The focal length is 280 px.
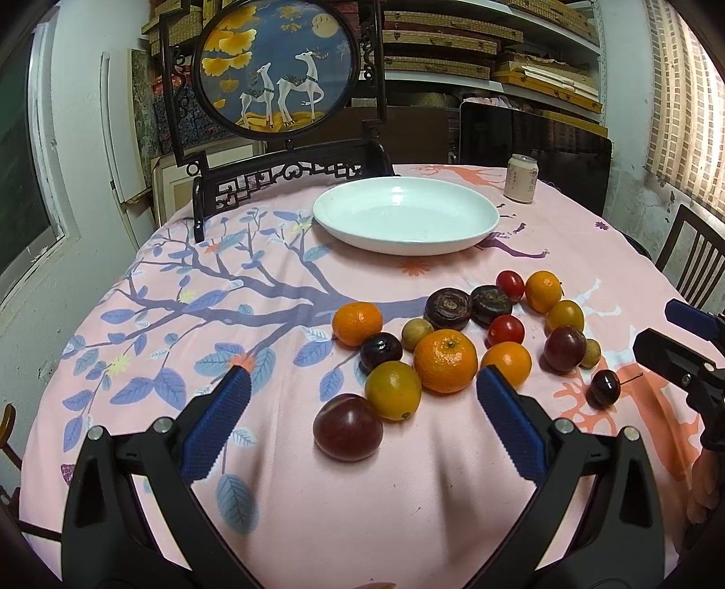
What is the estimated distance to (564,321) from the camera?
7.64 inches

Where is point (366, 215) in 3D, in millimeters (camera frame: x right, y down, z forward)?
(6, -105, 401)

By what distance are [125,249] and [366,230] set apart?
1301mm

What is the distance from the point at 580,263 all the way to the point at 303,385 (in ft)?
1.240

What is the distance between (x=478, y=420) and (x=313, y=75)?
21.56 inches

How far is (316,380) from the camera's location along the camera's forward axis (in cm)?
19.2

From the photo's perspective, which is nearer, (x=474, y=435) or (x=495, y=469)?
(x=495, y=469)

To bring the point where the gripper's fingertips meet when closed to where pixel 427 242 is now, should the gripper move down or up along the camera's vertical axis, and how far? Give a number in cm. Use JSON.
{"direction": "up", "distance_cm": 7.9}

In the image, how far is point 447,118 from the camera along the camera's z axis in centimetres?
104.3

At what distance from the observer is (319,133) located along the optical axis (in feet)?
3.569

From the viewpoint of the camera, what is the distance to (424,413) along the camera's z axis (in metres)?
0.169

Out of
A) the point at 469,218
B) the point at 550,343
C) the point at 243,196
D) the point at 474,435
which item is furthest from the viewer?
the point at 243,196

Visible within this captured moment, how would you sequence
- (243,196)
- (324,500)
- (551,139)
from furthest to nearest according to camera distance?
(551,139), (243,196), (324,500)

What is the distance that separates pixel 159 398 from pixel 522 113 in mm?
1496

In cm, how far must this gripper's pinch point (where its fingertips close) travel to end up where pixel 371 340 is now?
6.3

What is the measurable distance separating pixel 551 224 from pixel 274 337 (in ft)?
1.508

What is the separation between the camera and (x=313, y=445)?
152 mm

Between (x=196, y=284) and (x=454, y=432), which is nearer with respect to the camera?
(x=454, y=432)

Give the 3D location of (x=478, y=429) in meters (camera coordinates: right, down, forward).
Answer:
(0.076, 0.093, 0.154)

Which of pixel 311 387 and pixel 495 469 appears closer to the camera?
pixel 495 469

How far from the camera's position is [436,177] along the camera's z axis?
1.884 feet

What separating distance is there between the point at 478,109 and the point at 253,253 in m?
1.136

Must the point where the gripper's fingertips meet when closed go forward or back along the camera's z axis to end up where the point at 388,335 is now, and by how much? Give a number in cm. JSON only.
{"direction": "forward", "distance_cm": 6.4}

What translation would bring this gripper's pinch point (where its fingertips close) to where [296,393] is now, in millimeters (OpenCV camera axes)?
(-47, 40, 52)

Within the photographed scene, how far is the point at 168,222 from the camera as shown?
0.445m

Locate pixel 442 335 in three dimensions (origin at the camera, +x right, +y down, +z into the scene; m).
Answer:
(0.055, 0.033, 0.183)

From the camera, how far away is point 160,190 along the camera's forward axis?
107.4 cm
